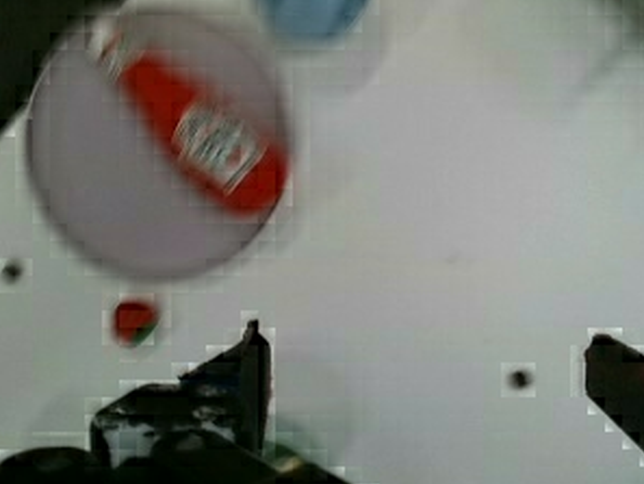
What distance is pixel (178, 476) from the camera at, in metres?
I'd estimate 0.094 m.

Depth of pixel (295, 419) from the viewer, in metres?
Somewhere near 0.612 m.

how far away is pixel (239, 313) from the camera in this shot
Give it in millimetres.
Maybe 603 mm.

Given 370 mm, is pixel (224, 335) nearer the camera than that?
no

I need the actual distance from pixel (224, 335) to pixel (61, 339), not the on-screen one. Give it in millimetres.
Approximately 146 mm.

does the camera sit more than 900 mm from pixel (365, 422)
no

